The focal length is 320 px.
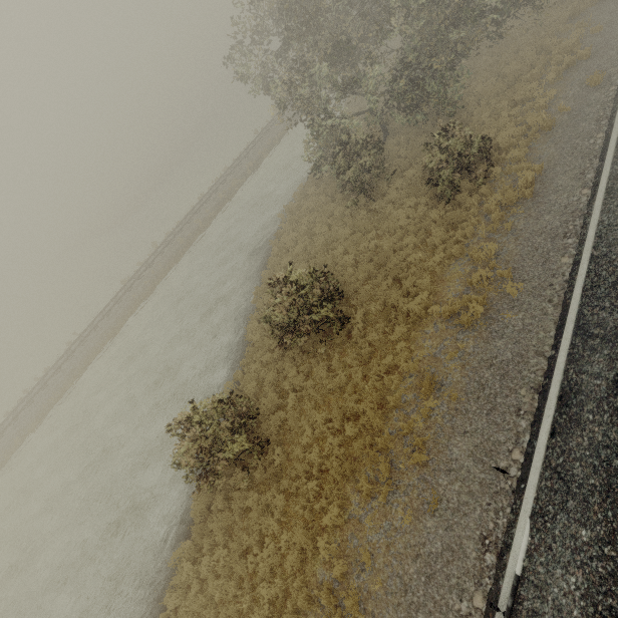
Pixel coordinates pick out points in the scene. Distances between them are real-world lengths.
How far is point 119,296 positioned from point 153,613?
24.4m

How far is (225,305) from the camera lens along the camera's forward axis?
19.5m

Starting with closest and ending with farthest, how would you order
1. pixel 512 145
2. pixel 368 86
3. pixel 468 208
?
pixel 468 208 → pixel 512 145 → pixel 368 86

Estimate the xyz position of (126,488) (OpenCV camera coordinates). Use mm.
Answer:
(-8237, 8111, 14522)

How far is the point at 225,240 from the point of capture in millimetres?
25958

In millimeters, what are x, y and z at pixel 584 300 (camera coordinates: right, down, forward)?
(7150, -217, 8251)

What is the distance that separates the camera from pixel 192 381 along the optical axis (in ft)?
54.6

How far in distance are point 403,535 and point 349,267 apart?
1013 cm

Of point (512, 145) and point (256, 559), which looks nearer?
point (256, 559)

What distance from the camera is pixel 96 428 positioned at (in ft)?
63.3

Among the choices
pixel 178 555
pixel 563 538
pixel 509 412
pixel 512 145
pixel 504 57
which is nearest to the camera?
pixel 563 538

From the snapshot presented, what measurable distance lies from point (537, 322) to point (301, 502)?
8259 mm

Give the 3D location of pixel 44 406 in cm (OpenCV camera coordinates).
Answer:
(-1958, 726, 2394)

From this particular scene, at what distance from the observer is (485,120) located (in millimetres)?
15726

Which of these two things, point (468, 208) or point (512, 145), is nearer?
point (468, 208)

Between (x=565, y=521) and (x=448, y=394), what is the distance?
343 cm

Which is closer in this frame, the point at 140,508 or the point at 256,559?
the point at 256,559

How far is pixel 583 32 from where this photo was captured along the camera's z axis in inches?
595

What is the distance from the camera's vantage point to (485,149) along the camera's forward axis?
12724 mm

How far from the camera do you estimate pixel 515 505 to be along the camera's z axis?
667 cm

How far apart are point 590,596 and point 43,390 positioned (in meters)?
32.4

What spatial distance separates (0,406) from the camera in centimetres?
3251

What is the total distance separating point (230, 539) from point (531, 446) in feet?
29.5
